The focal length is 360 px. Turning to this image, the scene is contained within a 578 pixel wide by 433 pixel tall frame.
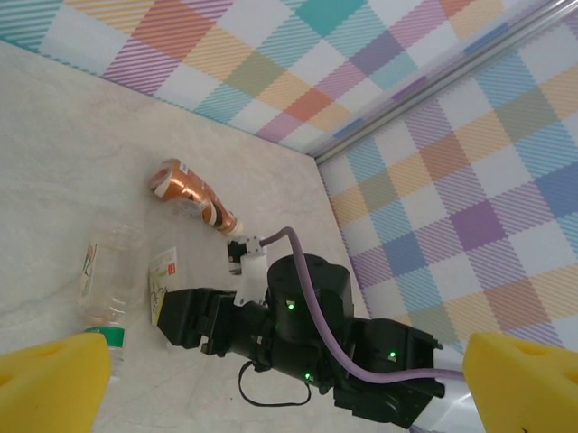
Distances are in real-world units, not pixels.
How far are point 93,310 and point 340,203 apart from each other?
2.389 ft

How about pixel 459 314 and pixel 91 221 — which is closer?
pixel 91 221

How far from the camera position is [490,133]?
0.764 m

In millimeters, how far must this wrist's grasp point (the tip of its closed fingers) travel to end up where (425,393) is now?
243

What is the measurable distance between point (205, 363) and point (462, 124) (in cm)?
73.2

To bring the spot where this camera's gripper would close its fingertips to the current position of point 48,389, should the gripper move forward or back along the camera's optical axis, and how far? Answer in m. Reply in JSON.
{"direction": "back", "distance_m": 0.022}

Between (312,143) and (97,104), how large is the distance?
56.5 cm

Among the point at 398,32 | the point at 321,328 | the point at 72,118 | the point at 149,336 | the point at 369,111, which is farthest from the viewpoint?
the point at 369,111

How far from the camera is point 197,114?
27.59 inches

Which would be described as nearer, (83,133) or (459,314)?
(83,133)

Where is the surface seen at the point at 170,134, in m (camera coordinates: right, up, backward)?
(-0.192, 0.140, -0.597)

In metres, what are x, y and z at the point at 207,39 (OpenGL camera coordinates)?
(-0.119, 0.278, -0.549)

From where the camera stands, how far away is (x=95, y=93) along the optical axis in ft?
1.685

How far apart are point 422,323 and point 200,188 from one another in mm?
609

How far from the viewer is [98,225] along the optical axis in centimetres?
43.4

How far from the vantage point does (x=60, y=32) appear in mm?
469

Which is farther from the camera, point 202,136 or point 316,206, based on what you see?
point 316,206

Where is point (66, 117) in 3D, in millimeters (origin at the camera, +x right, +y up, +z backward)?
(-287, 132, -463)

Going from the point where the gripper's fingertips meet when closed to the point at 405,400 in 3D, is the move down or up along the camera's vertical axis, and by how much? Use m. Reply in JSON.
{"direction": "down", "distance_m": 0.115}

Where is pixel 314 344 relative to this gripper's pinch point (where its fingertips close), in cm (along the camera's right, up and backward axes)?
(2.6, -7.5, -21.6)

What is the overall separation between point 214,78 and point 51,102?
266mm

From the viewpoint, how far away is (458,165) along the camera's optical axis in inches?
31.51

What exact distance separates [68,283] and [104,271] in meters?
0.042

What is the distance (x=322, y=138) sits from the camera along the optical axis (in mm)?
941

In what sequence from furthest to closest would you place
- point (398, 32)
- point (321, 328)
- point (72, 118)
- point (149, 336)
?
point (398, 32)
point (72, 118)
point (149, 336)
point (321, 328)

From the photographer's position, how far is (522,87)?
2.399 feet

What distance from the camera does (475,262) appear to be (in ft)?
2.502
